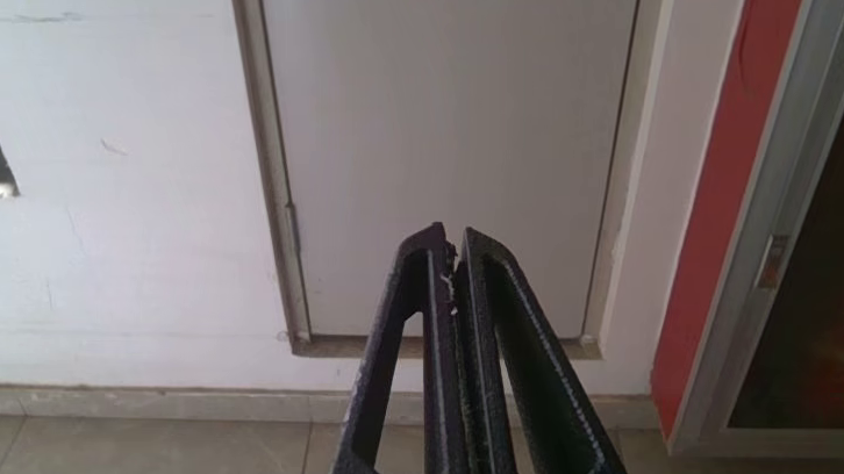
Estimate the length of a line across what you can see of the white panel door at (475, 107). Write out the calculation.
Actual span ~ 52.8 cm
Edge pixels: (256, 107), (619, 107)
Span in pixels = 619 - 256 = 363 px
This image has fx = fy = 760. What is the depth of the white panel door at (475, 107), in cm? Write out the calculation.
Distance = focal length * actual span / span in pixels = 760 * 52.8 / 363 = 110.5 cm
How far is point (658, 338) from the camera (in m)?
1.328
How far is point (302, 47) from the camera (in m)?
1.059
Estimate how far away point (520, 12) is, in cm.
100.7
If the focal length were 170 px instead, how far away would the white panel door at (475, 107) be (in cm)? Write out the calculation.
Distance = focal length * actual span / span in pixels = 170 * 52.8 / 363 = 24.7 cm
